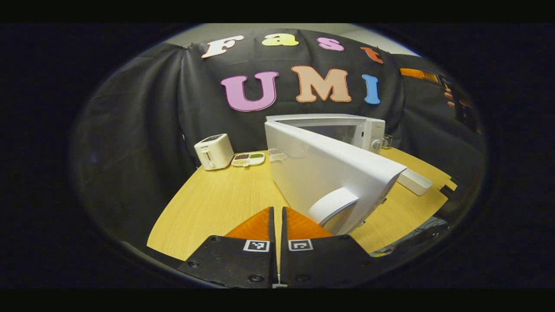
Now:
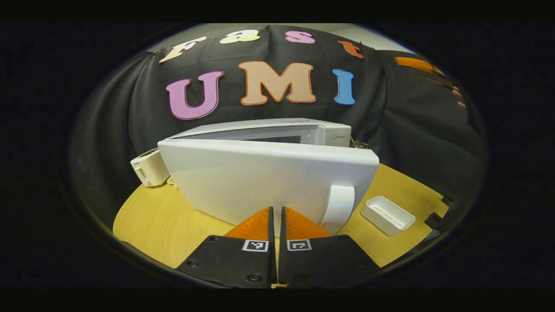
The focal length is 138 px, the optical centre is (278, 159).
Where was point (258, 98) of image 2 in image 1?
[309, 96]
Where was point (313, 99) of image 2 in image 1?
[349, 99]
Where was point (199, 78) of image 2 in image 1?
[256, 76]
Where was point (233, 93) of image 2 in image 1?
[288, 91]
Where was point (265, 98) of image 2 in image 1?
[314, 97]
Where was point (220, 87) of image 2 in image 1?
[277, 85]
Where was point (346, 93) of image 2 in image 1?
[373, 94]
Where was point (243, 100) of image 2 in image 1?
[298, 98]
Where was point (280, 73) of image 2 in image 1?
[324, 77]
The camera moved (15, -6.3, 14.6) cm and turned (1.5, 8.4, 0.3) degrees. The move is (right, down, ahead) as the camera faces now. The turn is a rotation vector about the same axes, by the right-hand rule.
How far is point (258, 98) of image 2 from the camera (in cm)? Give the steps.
Match in image 1: (309, 96)
Lens distortion: too large to triangulate
Depth ≈ 54.9 cm
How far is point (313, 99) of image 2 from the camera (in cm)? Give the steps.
Match in image 1: (349, 99)
Lens distortion: too large to triangulate
Depth ≈ 58.8 cm
